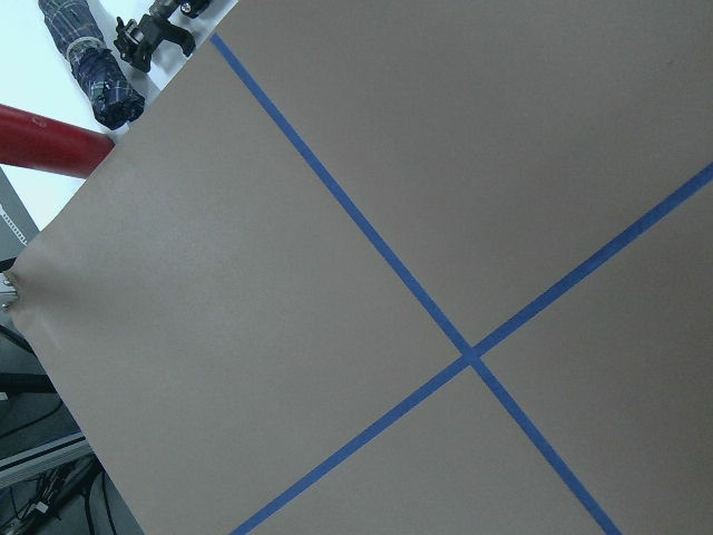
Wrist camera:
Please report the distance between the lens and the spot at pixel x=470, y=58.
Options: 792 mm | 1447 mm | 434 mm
434 mm
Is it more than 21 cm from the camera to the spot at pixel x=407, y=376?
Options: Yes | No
Yes
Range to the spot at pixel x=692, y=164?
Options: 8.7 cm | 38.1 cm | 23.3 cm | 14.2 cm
38.1 cm
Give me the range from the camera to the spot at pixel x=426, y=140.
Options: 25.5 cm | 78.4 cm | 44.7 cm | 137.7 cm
44.7 cm
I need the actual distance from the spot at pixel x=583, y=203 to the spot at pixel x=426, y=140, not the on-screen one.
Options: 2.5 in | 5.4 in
5.4 in
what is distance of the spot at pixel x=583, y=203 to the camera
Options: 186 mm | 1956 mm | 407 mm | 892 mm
407 mm
